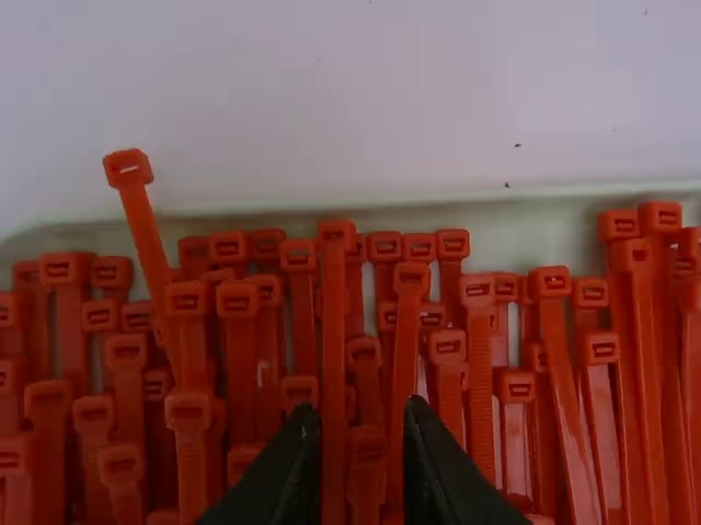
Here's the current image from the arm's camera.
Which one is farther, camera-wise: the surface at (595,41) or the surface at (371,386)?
the surface at (595,41)
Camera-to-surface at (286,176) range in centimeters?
12.4 cm
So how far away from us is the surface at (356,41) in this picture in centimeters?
13.0 cm
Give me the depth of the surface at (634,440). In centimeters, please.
10.8 cm
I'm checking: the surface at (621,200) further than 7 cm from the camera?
yep
